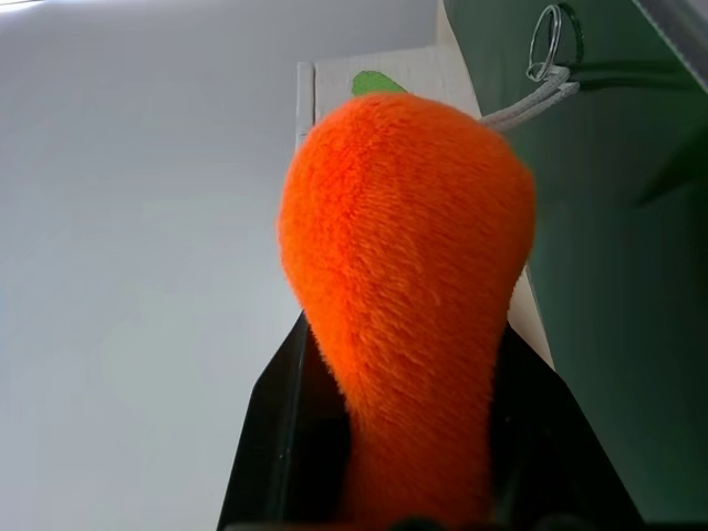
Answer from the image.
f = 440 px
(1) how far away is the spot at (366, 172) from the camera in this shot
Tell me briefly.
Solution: Looks like 6.1 centimeters.
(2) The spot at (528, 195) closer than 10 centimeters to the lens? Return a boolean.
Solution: True
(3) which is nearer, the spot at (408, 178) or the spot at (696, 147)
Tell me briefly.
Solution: It looks like the spot at (408, 178) is nearer.
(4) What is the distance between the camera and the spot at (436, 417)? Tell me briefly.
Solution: Looks like 6.0 centimeters.
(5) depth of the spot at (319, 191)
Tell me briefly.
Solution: It's about 6.3 centimeters away.
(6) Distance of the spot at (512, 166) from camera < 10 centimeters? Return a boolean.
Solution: True
